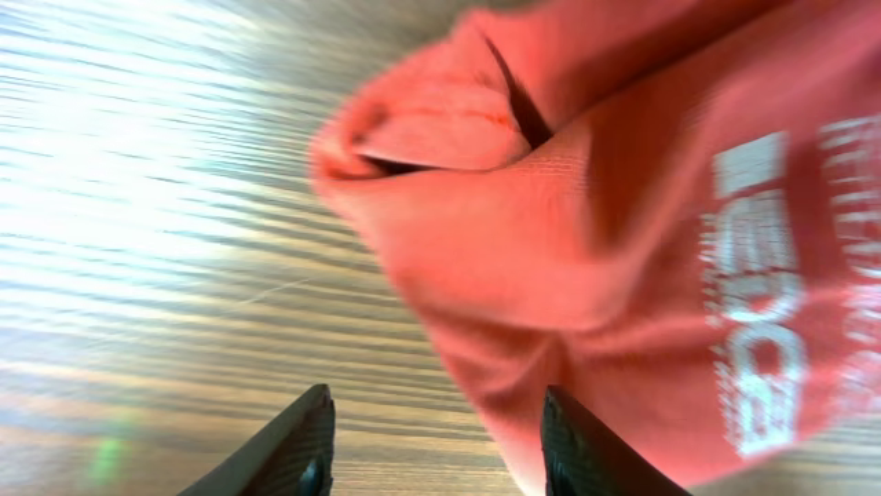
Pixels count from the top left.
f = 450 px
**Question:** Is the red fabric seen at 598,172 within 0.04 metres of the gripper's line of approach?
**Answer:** no

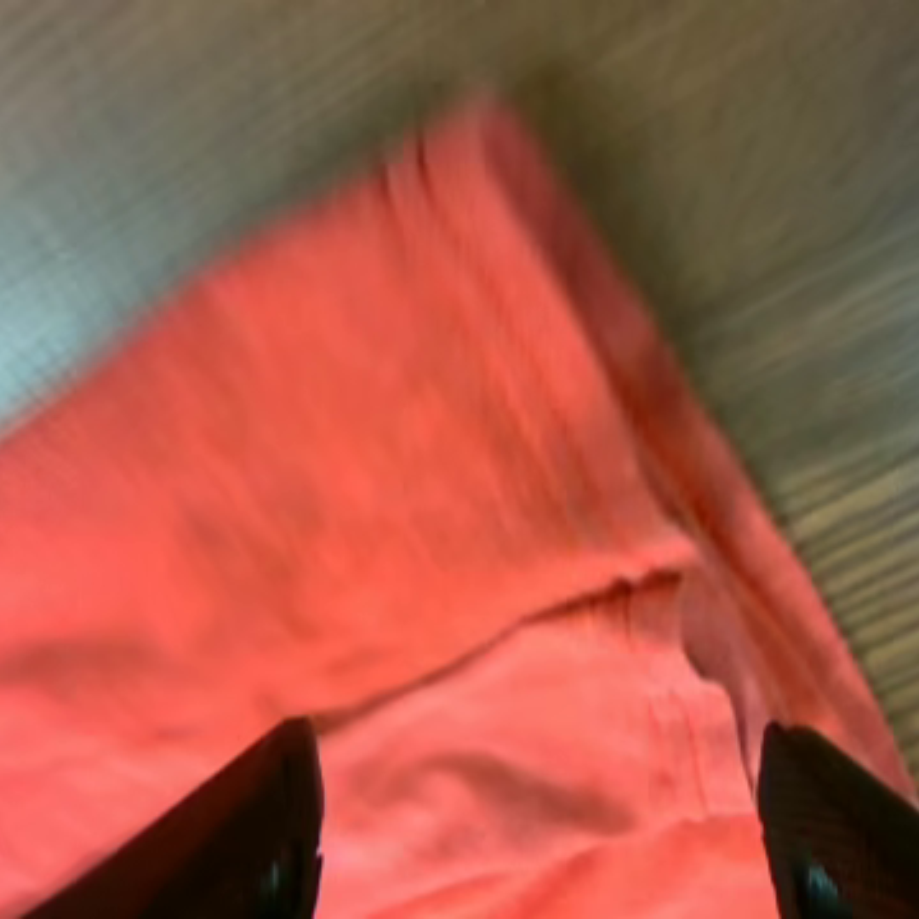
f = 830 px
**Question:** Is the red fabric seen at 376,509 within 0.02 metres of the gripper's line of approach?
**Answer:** no

